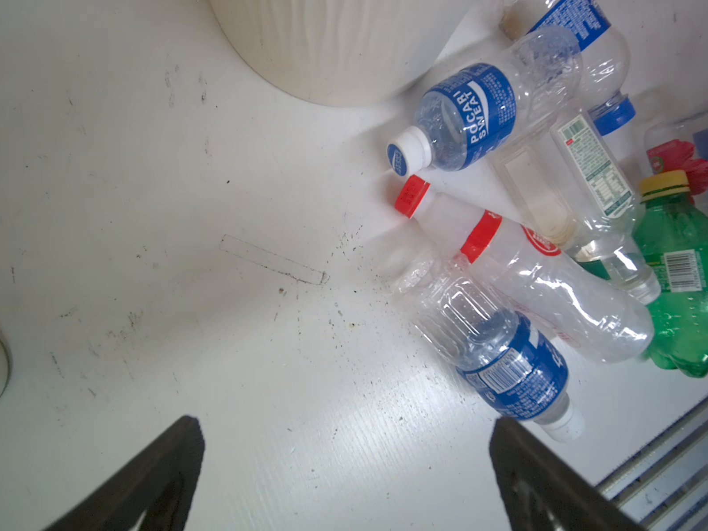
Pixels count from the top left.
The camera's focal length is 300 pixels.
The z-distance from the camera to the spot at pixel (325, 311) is 0.238 metres.
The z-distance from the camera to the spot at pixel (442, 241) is 0.229 metres.
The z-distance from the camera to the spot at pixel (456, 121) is 0.207 metres.
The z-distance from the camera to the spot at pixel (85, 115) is 0.220 metres.
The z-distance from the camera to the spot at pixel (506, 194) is 0.274 metres.
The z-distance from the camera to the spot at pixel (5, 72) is 0.213 metres.
